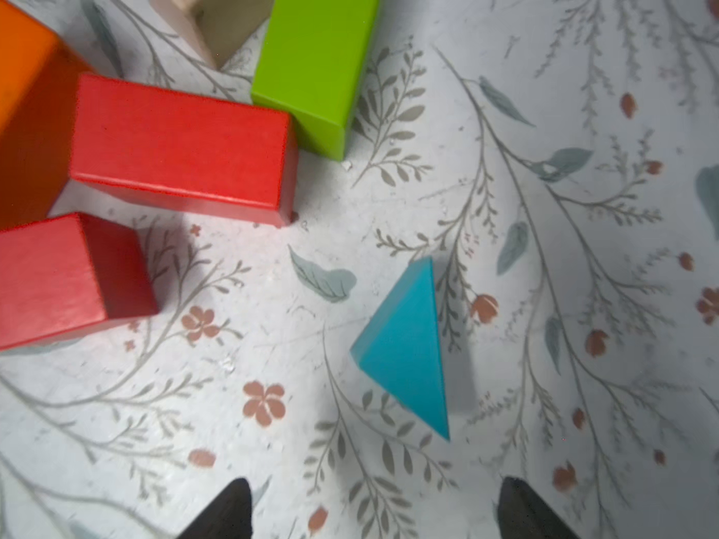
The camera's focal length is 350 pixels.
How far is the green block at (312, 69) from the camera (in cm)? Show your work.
Actual size ≈ 3.0 cm
Edges: (260, 57), (359, 80)
Size in pixels = √((359 - 260)² + (80 - 57)²) = 102 px
Distance from the camera = focal length · actual size / size in pixels = 350 · 3.0 / 102 = 10.3 cm
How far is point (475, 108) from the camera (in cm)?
14.1
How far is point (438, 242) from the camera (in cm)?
14.0
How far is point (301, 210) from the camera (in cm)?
13.3
